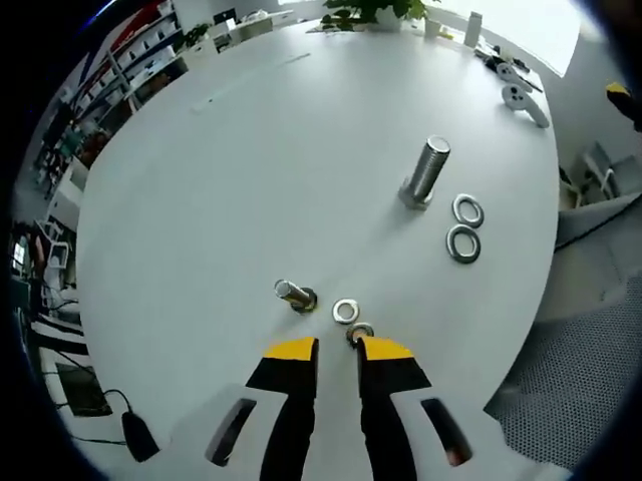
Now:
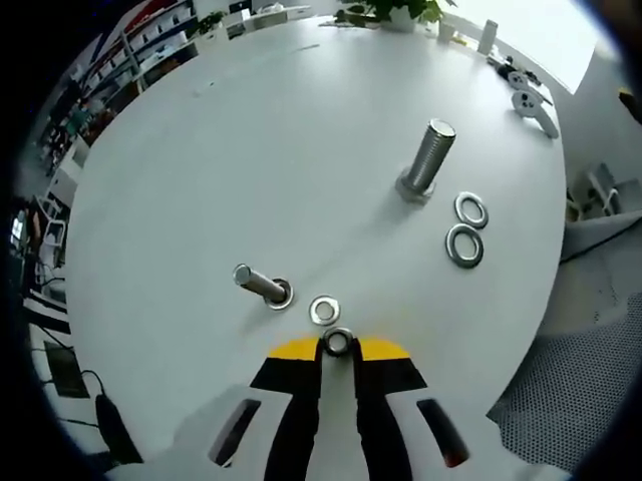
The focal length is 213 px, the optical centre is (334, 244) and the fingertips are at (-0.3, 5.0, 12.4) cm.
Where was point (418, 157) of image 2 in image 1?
[418, 169]
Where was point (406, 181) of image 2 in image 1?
[408, 191]
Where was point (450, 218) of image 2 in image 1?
[449, 220]
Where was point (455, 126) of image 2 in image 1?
[449, 134]
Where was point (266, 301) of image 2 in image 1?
[292, 306]
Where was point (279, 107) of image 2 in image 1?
[280, 123]
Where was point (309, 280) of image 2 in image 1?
[329, 285]
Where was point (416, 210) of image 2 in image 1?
[418, 216]
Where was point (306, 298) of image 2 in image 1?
[328, 301]
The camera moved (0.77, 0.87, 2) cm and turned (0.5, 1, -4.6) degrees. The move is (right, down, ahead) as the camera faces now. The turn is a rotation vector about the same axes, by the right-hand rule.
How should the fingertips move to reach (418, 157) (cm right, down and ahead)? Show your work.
Match in image 1: (418, 169)
Lens distortion: too large to triangulate
Estimated depth ~ 13.0 cm
Right of the camera ~ 5.8 cm
Down from the camera ~ -6.0 cm
From the fingertips = (right, down, depth) - fingertips = (5.8, -6.0, 13.0) - (-0.3, 5.0, 12.4) = (6.1, -11.0, 0.6) cm
Is that point where the fingertips would close? no
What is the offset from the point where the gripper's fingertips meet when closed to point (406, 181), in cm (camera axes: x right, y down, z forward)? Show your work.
Match in image 1: (408, 191)
Lens distortion: small
Corrected for the turn = (408, 191) rotated by (-0.5, -1, 4.6) degrees = (408, 199)
Shift in y = 199 - 181 = 18 px
Pixels from centre = 199 - 244 = -45 px
Depth = (focal length * move down - pixels from centre * move ahead) / shift = (213 * 0.87 - (-45) * 2) / 18 = (185.31 - (-90)) / 18 = 275.31 / 18 = 15.3 cm
Right of the camera ~ 5.6 cm
Down from the camera ~ -4.8 cm
From the fingertips = (right, down, depth) - fingertips = (5.6, -4.8, 15.3) - (-0.3, 5.0, 12.4) = (5.9, -9.8, 2.9) cm
Is that point where the fingertips would close? no
